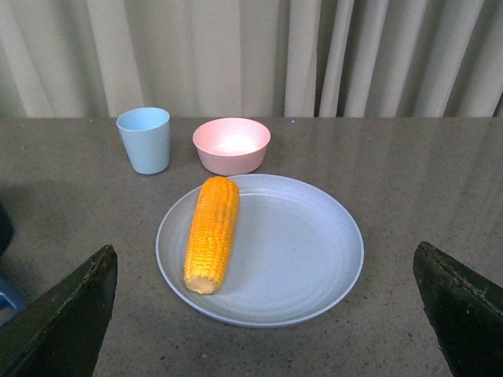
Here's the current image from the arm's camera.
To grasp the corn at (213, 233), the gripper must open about 4.8 centimetres.
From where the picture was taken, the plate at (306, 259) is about 39.7 centimetres away.
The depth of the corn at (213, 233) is 37.6 centimetres.
